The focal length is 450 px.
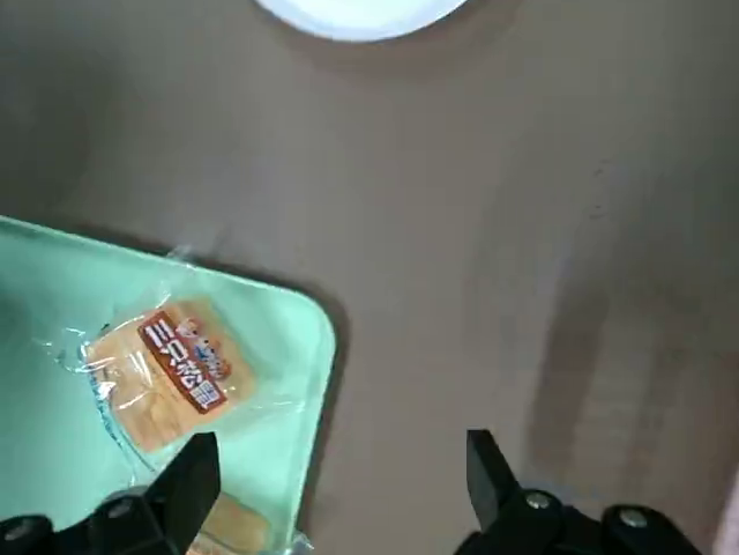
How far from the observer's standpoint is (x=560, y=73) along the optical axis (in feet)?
0.870

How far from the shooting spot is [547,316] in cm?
28.5

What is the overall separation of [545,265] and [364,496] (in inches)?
7.94

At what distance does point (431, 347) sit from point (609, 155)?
161 millimetres

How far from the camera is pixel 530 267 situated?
28.2 cm

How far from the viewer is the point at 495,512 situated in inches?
4.16

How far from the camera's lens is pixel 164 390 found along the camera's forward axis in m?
0.257

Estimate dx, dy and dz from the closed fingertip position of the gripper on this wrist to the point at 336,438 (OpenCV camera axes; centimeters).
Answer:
(-1.5, 5.6, 15.6)

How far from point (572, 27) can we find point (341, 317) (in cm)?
22.5

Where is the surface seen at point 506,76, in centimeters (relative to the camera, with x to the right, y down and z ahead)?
(8.2, -12.2, 26.8)

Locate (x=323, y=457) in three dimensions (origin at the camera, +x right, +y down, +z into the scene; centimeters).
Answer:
(-3.3, 12.5, 31.4)

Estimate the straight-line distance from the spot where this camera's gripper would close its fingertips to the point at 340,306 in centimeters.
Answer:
14.7

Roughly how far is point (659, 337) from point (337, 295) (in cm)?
20.7

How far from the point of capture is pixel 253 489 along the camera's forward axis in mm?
317

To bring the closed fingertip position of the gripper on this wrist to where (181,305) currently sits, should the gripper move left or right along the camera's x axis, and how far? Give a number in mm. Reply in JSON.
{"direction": "left", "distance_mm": 106}

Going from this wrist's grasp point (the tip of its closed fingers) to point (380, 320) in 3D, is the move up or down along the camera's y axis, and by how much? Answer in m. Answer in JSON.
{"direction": "up", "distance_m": 0.027}

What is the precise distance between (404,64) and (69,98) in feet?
0.729

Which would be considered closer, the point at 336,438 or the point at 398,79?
the point at 398,79

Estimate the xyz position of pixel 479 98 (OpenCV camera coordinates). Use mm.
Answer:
(66, -110, 271)

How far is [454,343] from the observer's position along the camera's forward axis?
0.964 ft

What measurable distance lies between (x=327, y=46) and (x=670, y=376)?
0.984ft

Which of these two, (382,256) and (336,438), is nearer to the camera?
(382,256)

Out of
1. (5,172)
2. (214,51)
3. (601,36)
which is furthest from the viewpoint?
(5,172)

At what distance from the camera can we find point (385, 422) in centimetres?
30.6

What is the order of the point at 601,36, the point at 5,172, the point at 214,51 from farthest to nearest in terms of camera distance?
the point at 5,172, the point at 214,51, the point at 601,36

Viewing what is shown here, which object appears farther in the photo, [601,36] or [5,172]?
[5,172]

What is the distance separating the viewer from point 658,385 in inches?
11.21
